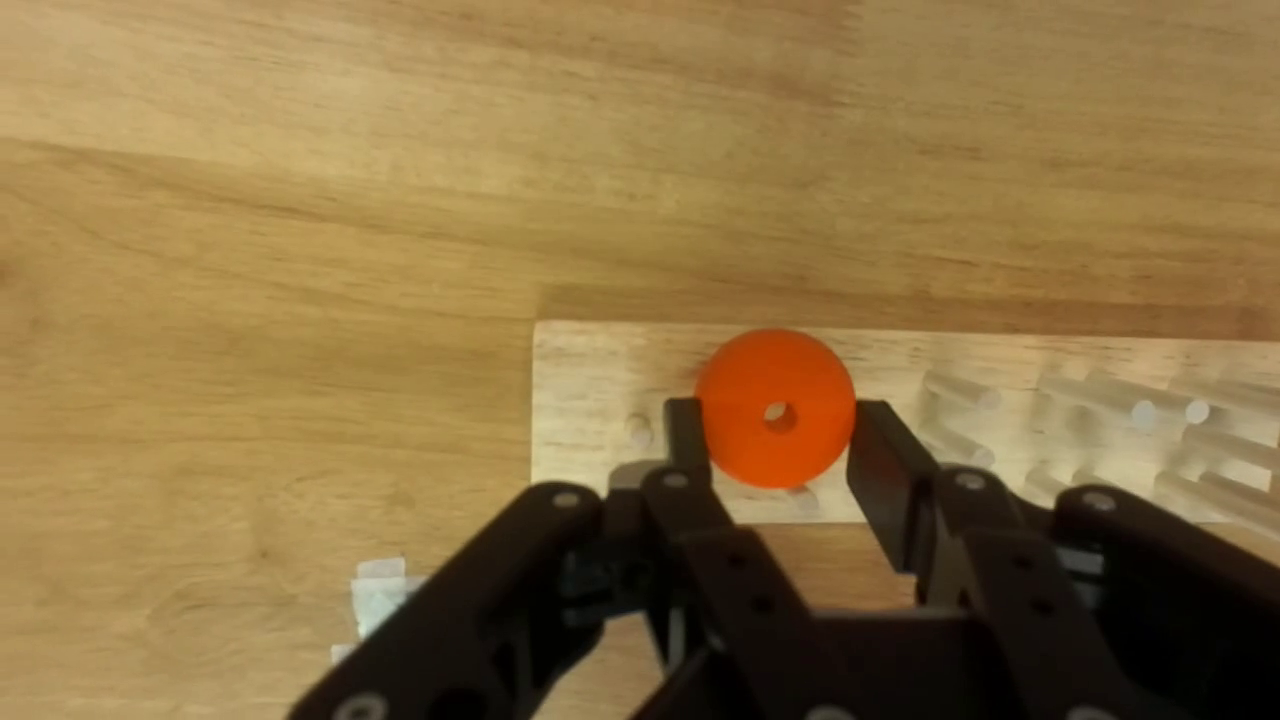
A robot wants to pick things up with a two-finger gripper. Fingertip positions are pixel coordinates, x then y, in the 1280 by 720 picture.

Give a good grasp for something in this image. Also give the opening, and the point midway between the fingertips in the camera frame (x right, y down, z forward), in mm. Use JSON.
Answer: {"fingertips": [[1090, 441], [1097, 336]], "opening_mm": 28, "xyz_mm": [119, 7, 194]}

